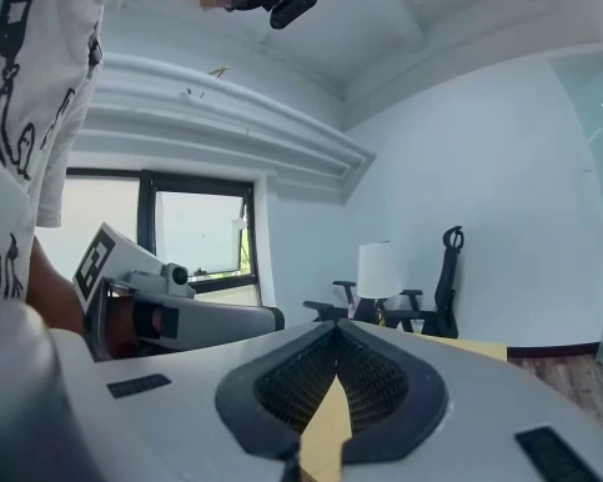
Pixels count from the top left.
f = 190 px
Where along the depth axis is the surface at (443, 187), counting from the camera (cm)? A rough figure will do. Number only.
129

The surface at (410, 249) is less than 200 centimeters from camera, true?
yes

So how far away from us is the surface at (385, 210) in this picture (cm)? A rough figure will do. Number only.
178

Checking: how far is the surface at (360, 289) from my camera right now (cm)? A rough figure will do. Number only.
62

